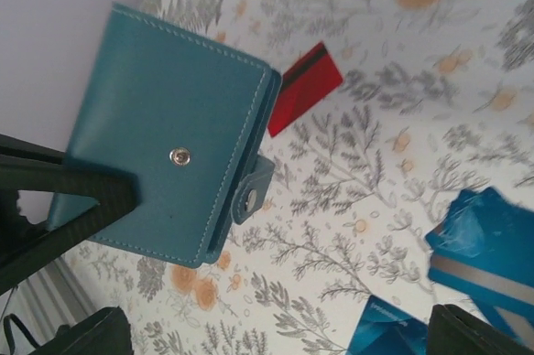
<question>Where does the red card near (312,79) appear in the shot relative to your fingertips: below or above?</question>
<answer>The red card near (312,79) appears above the fingertips in the shot.</answer>
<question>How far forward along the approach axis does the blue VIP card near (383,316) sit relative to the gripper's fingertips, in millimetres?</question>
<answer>134 millimetres or so.</answer>
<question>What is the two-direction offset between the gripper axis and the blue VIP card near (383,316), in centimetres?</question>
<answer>To line the gripper up with the blue VIP card near (383,316) in its own frame, it should move 6.8 centimetres to the right and 12.2 centimetres down.</answer>
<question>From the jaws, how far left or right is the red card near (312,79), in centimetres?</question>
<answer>Roughly 2.4 centimetres to the right for the red card near (312,79).</answer>
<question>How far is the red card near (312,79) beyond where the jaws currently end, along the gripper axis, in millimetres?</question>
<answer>290 millimetres more.</answer>
